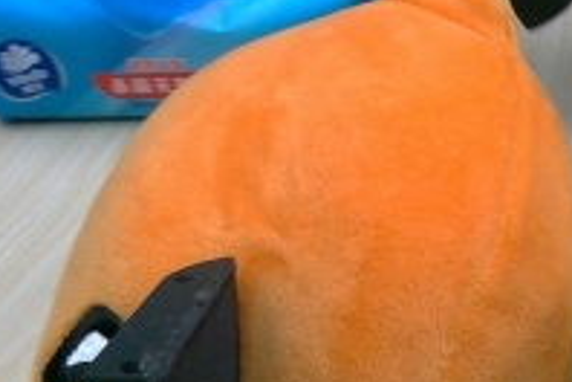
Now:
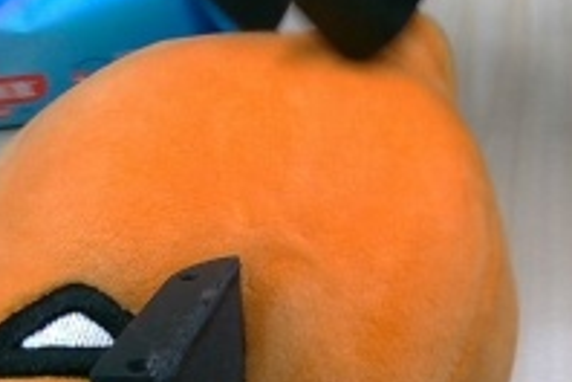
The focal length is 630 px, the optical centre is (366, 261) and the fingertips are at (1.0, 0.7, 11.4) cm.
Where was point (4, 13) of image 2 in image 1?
[205, 13]
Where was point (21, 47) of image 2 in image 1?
[214, 45]
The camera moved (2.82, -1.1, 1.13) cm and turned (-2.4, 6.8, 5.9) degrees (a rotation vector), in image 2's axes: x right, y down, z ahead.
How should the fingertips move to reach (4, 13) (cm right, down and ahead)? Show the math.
Same point in image 1: (205, 13)
Lens distortion: small
With the camera's turn undone = (205, 13) rotated by (2.4, -6.8, -5.9) degrees = (91, -6)
Parallax in x = 91 − 4 = 87 px
Pixels from centre = 91 − 366 = -275 px
Depth = (focal length × move right − pixels from centre × move ahead) ÷ parallax = (630 × 2.82 − (-275) × 1.13) ÷ 87 = (1776.6 − (-310.75)) ÷ 87 = 2087.35 ÷ 87 = 24.0 cm
Right of the camera ≈ -14.0 cm
Down from the camera ≈ -9.6 cm
Offset = (right, down, depth) − fingertips = (-14.0, -9.6, 24.0) − (1.0, 0.7, 11.4) = (-15.0, -10.3, 12.6) cm
Is that point where the fingertips would close? no
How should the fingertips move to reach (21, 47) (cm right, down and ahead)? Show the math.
Same point in image 1: (214, 45)
Lens distortion: small
With the camera's turn undone = (214, 45) rotated by (2.4, -6.8, -5.9) degrees = (105, 28)
Parallax in x = 105 − 21 = 84 px
Pixels from centre = 105 − 366 = -261 px
Depth = (focal length × move right − pixels from centre × move ahead) ÷ parallax = (630 × 2.82 − (-261) × 1.13) ÷ 84 = (1776.6 − (-294.93)) ÷ 84 = 2071.53 ÷ 84 = 24.7 cm
Right of the camera = (x − centre x) × depth ÷ focal length = (21 − 366) × 24.7 ÷ 630 = -13.5 cm
Down from the camera = (y − centre y) × depth ÷ focal length = (47 − 261) × 24.7 ÷ 630 = -8.4 cm
Offset = (right, down, depth) − fingertips = (-13.5, -8.4, 24.7) − (1.0, 0.7, 11.4) = (-14.5, -9.1, 13.3) cm
Is that point where the fingertips would close? no
